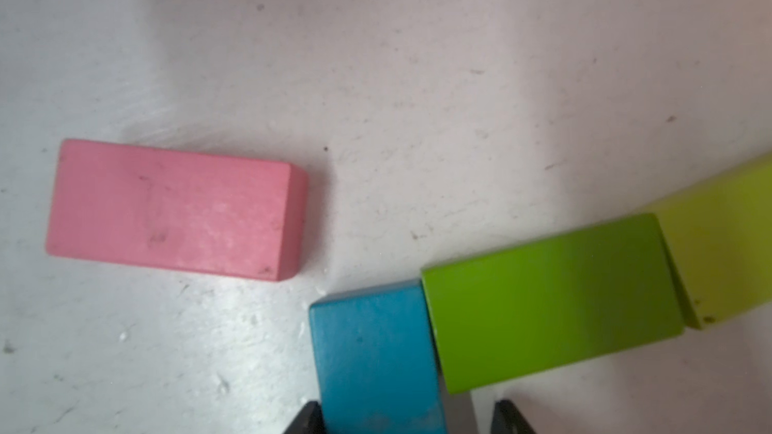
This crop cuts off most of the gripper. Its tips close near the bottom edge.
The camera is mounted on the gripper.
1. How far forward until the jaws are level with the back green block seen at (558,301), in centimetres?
0.6 cm
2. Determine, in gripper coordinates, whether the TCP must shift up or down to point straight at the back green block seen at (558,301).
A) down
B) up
B
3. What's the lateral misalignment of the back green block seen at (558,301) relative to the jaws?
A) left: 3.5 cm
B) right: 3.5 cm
B
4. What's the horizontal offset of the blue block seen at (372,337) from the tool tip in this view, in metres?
left: 0.010 m
